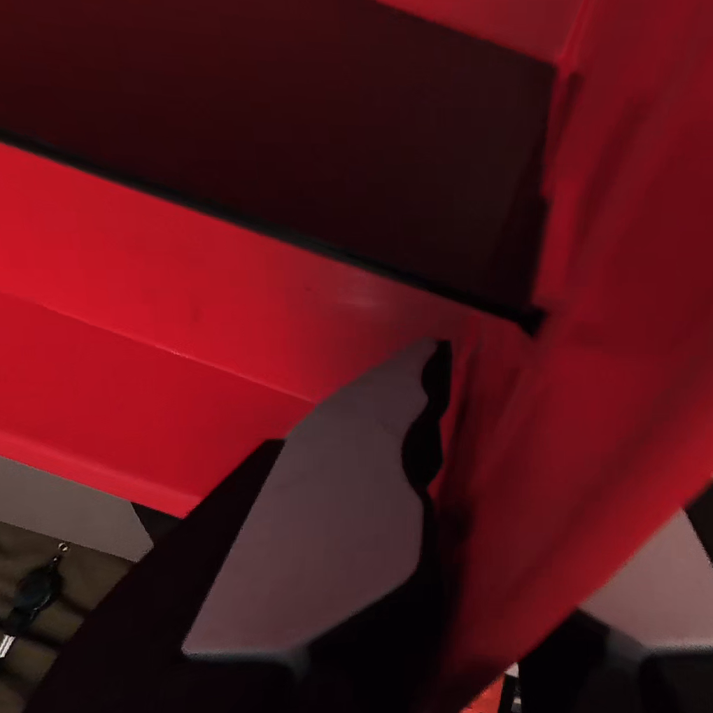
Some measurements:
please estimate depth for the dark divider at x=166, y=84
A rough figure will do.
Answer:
3 inches
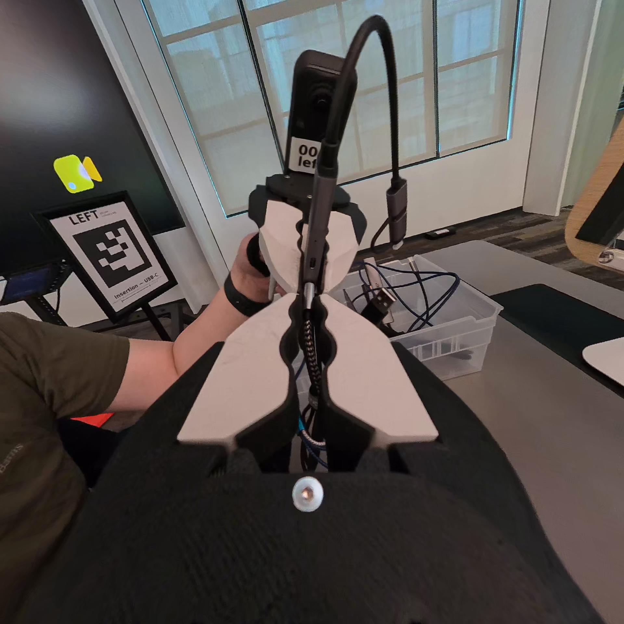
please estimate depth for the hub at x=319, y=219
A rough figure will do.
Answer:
4 inches
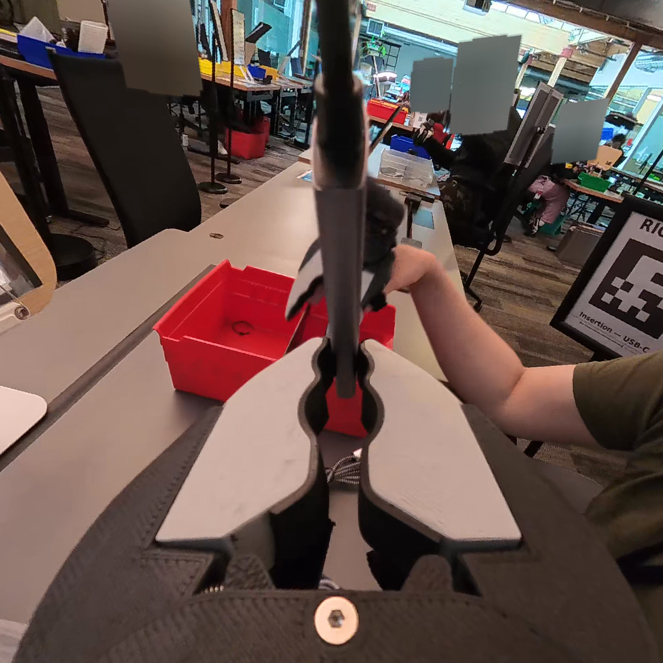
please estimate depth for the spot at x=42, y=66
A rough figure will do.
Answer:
78 inches
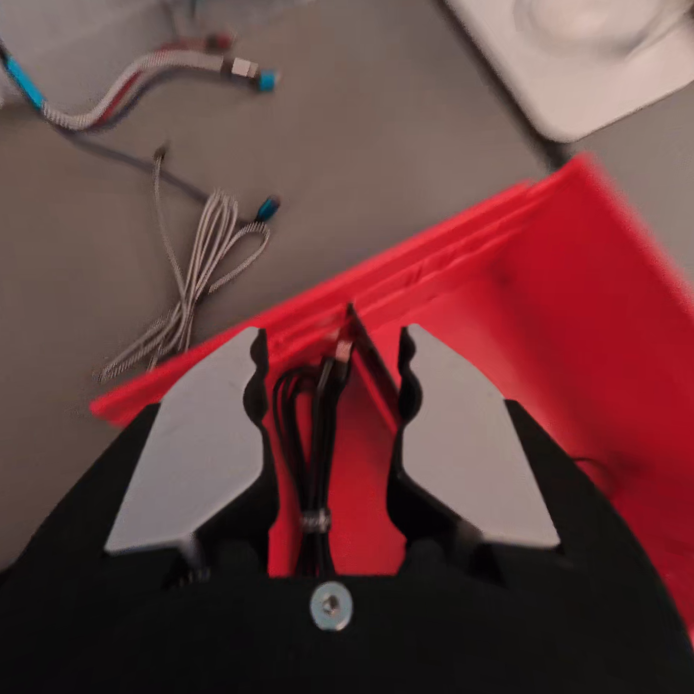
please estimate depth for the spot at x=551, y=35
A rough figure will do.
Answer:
13 inches
